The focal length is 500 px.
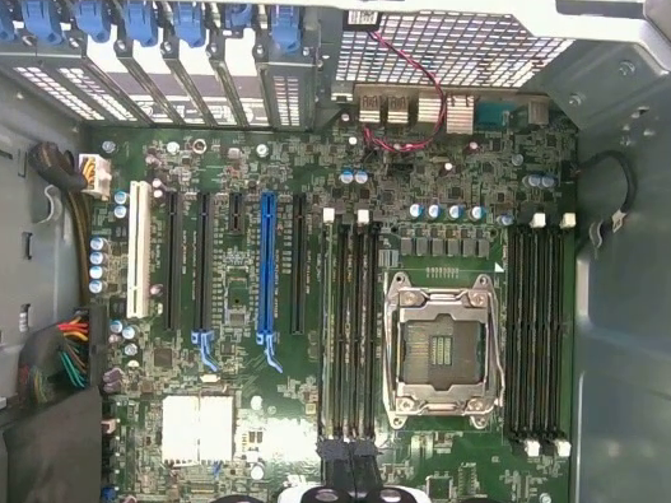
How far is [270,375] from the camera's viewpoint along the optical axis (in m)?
0.328

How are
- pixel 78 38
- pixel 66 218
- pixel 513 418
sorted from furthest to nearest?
pixel 513 418, pixel 66 218, pixel 78 38

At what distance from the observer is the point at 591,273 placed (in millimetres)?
334

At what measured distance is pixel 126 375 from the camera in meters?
0.323

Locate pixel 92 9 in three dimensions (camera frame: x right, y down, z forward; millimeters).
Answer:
(-100, -100, 206)

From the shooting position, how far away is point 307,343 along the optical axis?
33.1 centimetres

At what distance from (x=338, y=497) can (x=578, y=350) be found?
29.4cm

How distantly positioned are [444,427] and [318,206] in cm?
17.0

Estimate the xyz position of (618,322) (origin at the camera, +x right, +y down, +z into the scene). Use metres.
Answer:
(0.169, 0.043, 0.302)

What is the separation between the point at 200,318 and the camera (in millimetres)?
322

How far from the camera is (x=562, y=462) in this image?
33.9 centimetres

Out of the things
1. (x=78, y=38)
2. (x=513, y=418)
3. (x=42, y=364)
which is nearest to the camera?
(x=78, y=38)

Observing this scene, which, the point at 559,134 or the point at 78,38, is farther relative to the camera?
the point at 559,134

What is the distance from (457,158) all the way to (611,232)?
0.348ft

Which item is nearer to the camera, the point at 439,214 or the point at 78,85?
the point at 78,85

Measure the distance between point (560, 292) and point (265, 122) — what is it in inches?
8.92

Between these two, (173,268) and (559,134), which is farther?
(559,134)

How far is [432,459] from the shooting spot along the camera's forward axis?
13.10 inches

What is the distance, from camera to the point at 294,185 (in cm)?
33.5

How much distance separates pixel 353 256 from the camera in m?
0.334

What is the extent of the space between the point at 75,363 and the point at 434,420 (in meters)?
0.230

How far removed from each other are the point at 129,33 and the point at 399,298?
0.216m

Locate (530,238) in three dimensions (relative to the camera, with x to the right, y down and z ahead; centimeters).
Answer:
(13.1, -0.8, 34.1)
